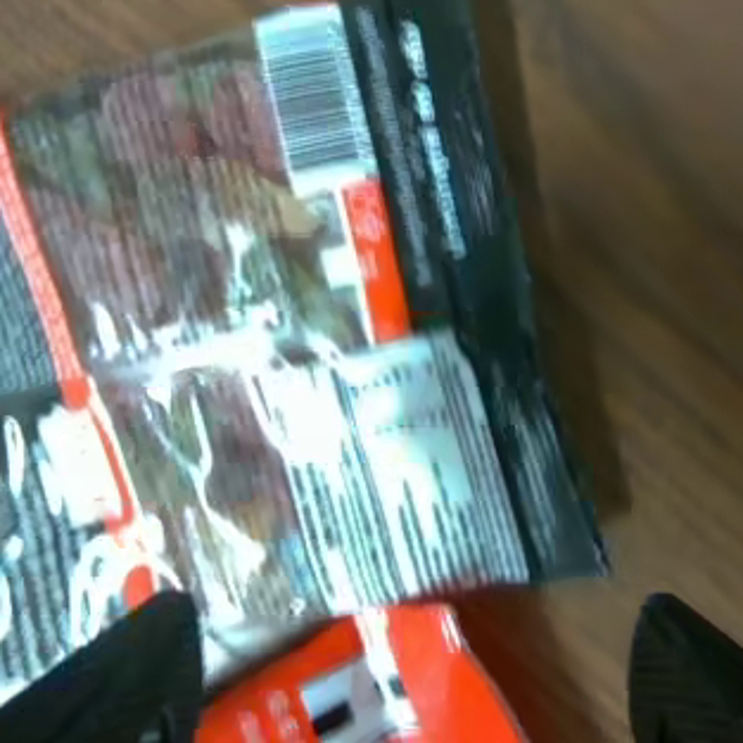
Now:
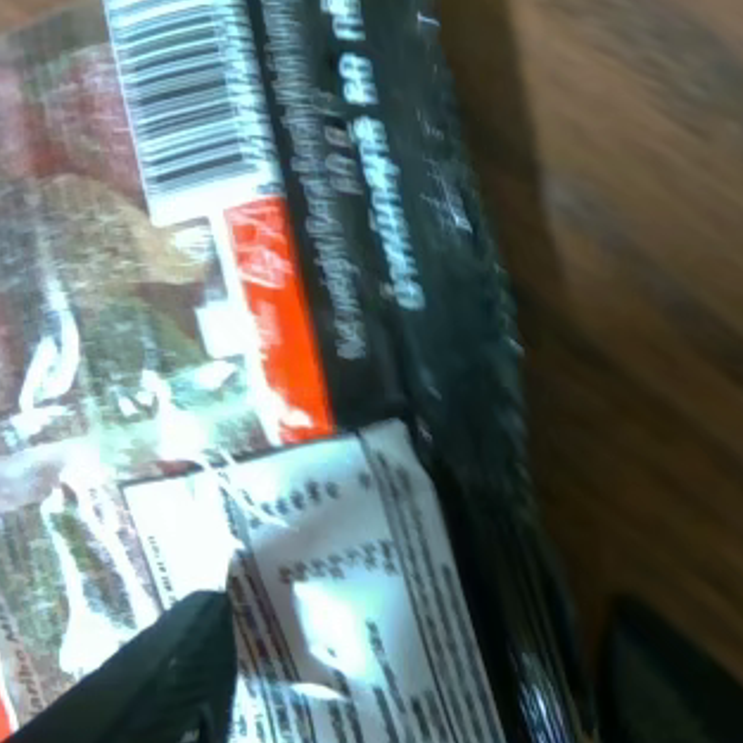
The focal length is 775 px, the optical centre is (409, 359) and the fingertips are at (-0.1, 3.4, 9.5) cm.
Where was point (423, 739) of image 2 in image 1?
[463, 534]
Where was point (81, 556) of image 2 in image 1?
[219, 429]
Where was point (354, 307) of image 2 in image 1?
[424, 252]
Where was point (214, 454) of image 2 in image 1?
[329, 351]
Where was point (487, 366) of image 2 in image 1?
[508, 290]
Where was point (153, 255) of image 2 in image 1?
[292, 216]
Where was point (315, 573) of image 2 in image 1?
[398, 428]
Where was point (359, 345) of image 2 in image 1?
[428, 277]
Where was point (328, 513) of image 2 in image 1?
[406, 389]
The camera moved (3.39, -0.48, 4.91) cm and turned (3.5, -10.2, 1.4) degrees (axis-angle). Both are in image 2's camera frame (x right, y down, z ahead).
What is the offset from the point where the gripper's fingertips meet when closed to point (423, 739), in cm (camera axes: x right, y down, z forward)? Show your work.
Same point in image 1: (463, 534)
Lens distortion: small
With the camera's turn undone = (463, 534) rotated by (-3.5, 10.2, -1.4) degrees = (612, 587)
Shift in x = 612 − 423 = 189 px
Pixels from centre = 612 − 409 = 203 px
Depth = (focal length × move right − pixels from centre × move ahead) ÷ shift = (775 × 3.39 − 203 × 4.91) ÷ 189 = (2627.25 − 996.73) ÷ 189 = 1630.52 ÷ 189 = 8.6 cm
Right of the camera = (x − centre x) × depth ÷ focal length = (423 − 409) × 8.6 ÷ 775 = 0.2 cm
Down from the camera = (y − centre y) × depth ÷ focal length = (739 − 359) × 8.6 ÷ 775 = 4.2 cm
From the fingertips = (right, down, depth) − fingertips = (0.2, 4.2, 8.6) − (-0.1, 3.4, 9.5) = (0.3, 0.8, -0.9) cm
Is that point where the fingertips would close? yes
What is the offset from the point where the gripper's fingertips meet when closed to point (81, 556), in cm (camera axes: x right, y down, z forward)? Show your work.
Same point in image 1: (219, 429)
Lens distortion: small
With the camera's turn undone = (219, 429) rotated by (-3.5, 10.2, -1.4) degrees = (362, 478)
Shift in x = 362 − 81 = 281 px
Pixels from centre = 362 − 409 = -47 px
Depth = (focal length × move right − pixels from centre × move ahead) ÷ shift = (775 × 3.39 − (-47) × 4.91) ÷ 281 = (2627.25 − (-230.77)) ÷ 281 = 2858.02 ÷ 281 = 10.2 cm
Right of the camera = (x − centre x) × depth ÷ focal length = (81 − 409) × 10.2 ÷ 775 = -4.3 cm
Down from the camera = (y − centre y) × depth ÷ focal length = (556 − 359) × 10.2 ÷ 775 = 2.6 cm
From the fingertips = (right, down, depth) − fingertips = (-4.3, 2.6, 10.2) − (-0.1, 3.4, 9.5) = (-4.2, -0.8, 0.7) cm
Is that point where the fingertips would close? maybe
